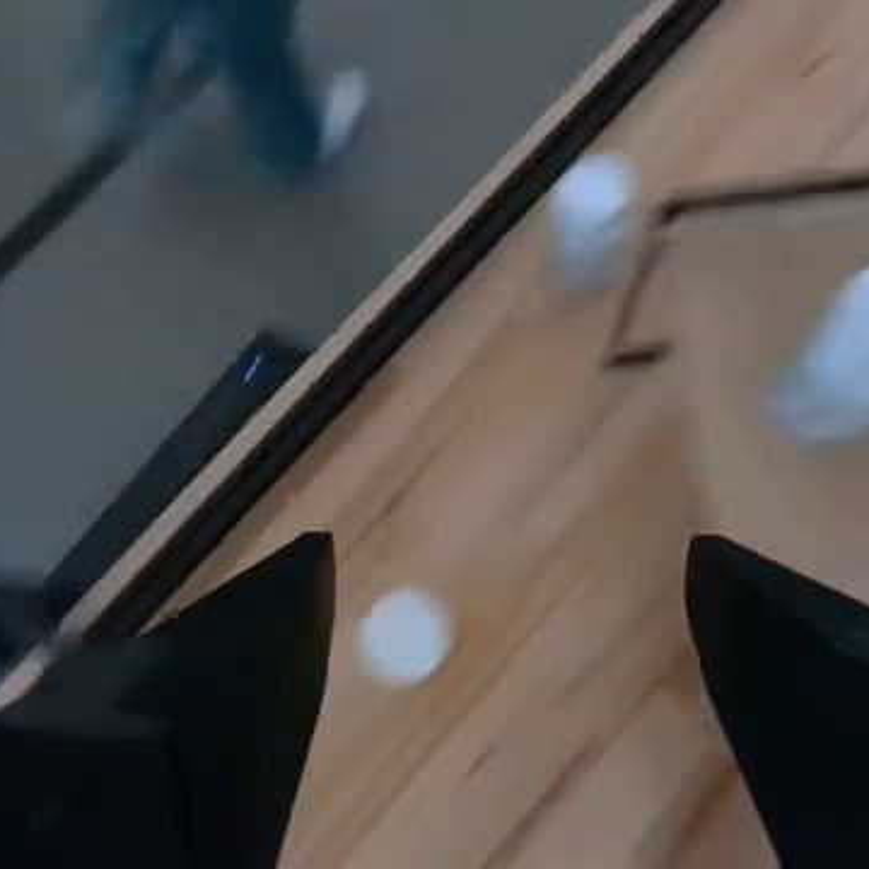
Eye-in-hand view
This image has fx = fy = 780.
Tell me if the fingertips are on the left or right side of the white bottle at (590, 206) as seen in the image.
left

is the white cap at (409, 631) left or right of the white bottle in this picture?
left

For reaching the white cap at (409, 631), does the white bottle go up or down in the picture?
down

